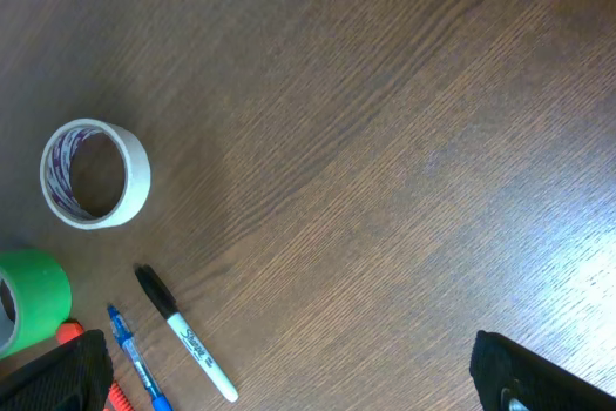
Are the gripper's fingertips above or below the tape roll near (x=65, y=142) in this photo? The gripper's fingertips appear below the tape roll near (x=65, y=142) in the photo.
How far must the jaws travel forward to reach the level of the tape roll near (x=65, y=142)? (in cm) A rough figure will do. Approximately 25 centimeters.
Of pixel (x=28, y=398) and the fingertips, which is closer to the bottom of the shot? Pixel (x=28, y=398) is nearer the bottom of the shot than the fingertips.
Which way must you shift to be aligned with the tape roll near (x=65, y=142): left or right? For the tape roll near (x=65, y=142), it's left.
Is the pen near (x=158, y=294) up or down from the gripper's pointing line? It's down.
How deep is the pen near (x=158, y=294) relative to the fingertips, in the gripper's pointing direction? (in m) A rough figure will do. Approximately 0.19 meters.
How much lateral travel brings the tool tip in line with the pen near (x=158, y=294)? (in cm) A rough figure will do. It's 12 centimeters to the left.
